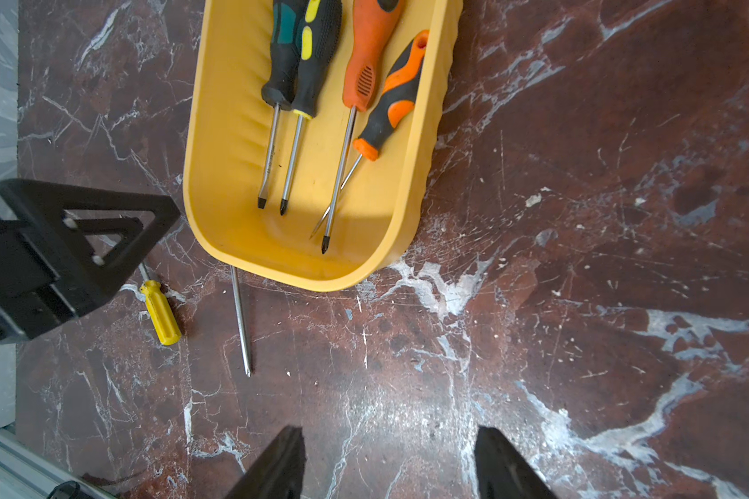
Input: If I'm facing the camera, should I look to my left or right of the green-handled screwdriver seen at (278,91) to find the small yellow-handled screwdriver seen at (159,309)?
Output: right
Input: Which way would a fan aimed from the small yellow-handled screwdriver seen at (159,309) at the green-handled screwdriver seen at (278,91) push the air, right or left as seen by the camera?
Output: right
